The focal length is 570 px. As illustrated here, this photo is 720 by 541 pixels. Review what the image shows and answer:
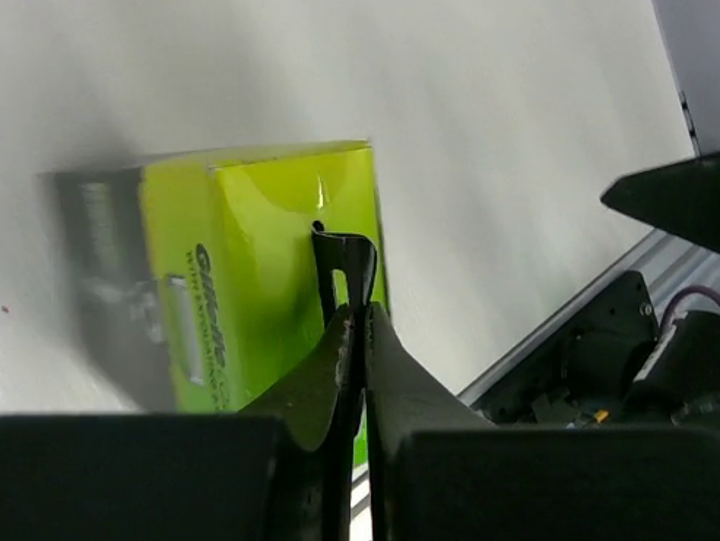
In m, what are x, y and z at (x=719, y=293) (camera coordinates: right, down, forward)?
(0.367, 0.023, 0.580)

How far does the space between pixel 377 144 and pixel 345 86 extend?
4.2cm

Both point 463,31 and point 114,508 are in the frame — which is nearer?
point 114,508

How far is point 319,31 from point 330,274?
0.251m

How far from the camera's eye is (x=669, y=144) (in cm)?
52.7

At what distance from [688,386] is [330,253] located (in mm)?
300

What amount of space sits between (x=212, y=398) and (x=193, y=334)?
20mm

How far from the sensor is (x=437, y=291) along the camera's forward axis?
409 mm

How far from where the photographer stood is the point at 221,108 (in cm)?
32.4

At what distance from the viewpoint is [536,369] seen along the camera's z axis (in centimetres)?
44.9

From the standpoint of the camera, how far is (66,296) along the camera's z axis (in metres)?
0.294

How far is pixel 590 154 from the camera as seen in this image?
1.558 ft

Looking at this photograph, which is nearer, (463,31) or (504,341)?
(463,31)

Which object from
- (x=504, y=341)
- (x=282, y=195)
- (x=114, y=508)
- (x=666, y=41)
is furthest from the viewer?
(x=666, y=41)

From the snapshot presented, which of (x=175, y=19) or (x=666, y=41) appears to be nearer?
(x=175, y=19)

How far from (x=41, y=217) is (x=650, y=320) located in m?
0.489

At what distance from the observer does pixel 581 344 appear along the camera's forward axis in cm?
45.0

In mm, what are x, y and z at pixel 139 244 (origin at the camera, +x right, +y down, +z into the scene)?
(-119, -14, 309)

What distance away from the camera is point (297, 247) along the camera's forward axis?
0.148 meters

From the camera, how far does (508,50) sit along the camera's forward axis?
42.3cm

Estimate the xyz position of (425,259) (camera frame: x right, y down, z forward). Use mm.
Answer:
(46, -8, 401)

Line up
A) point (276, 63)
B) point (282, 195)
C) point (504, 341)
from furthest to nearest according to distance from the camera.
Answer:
point (504, 341)
point (276, 63)
point (282, 195)

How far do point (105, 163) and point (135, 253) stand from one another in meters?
0.050
